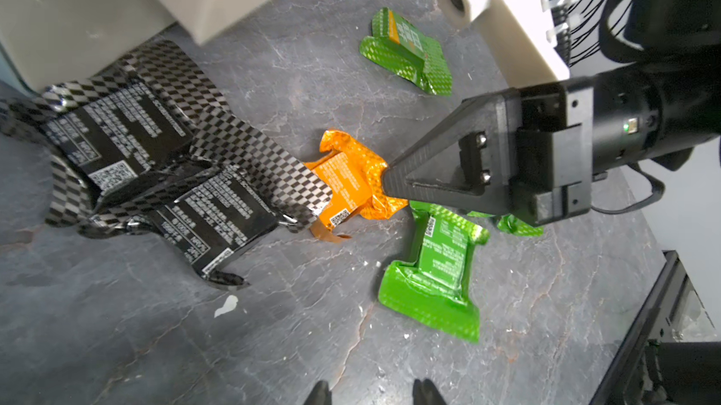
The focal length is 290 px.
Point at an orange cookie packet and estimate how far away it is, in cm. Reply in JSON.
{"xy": [350, 168], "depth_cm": 17.5}
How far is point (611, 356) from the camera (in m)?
0.302
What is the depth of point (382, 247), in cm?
19.2
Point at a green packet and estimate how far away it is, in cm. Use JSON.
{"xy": [399, 48], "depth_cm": 24.2}
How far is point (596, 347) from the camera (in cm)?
29.2
